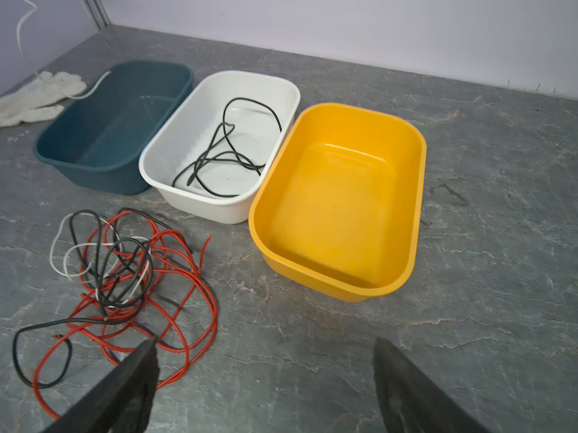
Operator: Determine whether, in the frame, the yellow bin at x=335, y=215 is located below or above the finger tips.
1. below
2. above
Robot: 2
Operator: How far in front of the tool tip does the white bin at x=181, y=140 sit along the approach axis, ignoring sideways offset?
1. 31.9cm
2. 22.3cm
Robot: 1
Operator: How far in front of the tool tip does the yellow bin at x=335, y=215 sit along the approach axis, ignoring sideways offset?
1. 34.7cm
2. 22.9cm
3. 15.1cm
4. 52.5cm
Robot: 2
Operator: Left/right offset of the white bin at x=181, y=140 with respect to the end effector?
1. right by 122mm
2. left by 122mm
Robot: 2
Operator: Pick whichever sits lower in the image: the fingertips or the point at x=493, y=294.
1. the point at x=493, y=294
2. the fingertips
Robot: 2
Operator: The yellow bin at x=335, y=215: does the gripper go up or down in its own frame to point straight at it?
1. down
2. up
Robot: 1
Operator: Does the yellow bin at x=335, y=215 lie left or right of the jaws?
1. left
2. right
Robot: 2
